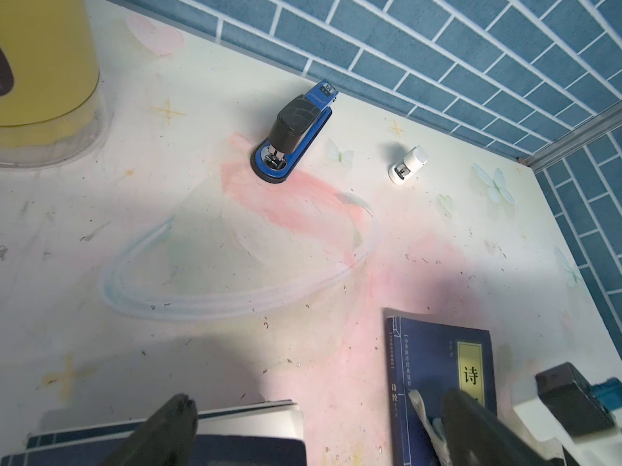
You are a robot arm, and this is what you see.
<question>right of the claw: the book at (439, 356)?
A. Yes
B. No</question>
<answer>A.</answer>
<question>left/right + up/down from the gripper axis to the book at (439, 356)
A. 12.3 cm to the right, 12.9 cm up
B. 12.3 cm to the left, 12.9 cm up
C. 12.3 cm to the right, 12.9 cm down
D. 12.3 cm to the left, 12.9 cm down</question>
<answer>C.</answer>
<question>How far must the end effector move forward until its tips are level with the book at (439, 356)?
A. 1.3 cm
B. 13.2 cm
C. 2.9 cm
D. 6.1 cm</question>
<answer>B.</answer>
